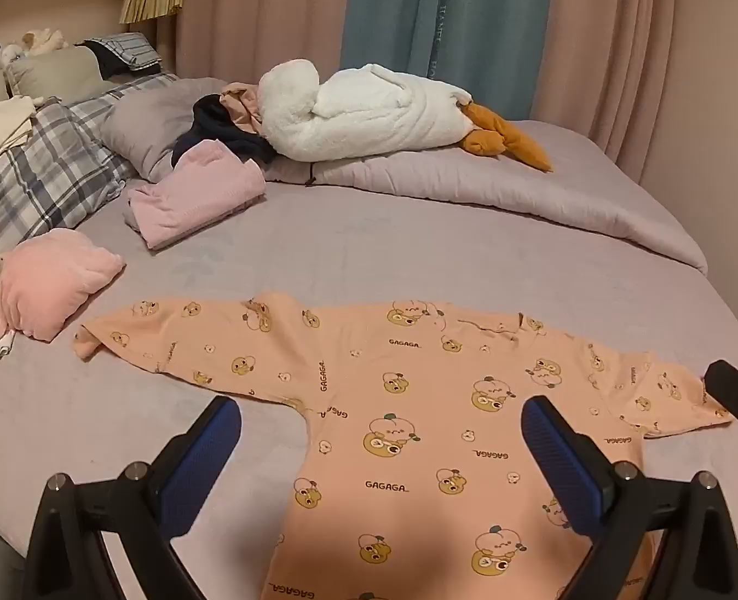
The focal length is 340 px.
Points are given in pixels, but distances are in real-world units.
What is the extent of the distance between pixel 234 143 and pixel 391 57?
0.867 meters

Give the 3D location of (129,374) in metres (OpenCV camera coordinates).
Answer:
(-0.263, 0.080, 0.292)

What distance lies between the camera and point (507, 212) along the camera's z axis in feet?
2.126

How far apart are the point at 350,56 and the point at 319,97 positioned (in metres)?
0.778

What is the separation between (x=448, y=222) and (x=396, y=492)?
18.88 inches

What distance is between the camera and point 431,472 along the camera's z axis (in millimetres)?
250

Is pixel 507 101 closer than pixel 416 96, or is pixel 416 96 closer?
pixel 416 96

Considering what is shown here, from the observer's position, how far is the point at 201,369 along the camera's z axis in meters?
0.307

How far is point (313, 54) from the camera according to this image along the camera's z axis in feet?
3.624

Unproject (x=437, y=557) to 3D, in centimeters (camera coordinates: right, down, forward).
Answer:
(4.8, 19.2, 19.3)

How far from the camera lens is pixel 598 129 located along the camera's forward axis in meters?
1.130

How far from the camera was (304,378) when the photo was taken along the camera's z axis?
31.5 cm

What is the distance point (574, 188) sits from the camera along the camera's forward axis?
0.636 m

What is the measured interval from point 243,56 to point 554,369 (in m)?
1.548

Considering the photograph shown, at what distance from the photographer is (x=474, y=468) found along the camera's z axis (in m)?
0.253

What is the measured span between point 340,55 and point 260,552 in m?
1.506

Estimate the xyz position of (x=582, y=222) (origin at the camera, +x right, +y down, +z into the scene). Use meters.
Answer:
(0.470, -0.174, 0.622)

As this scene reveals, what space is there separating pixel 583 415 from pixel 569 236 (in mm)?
449

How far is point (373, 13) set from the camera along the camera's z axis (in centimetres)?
96.0

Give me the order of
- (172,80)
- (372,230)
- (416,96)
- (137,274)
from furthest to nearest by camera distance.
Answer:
(172,80) > (416,96) > (372,230) > (137,274)

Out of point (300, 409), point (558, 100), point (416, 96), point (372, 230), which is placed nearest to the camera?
point (300, 409)

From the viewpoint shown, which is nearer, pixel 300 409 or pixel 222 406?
pixel 222 406

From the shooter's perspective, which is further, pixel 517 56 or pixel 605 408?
pixel 517 56
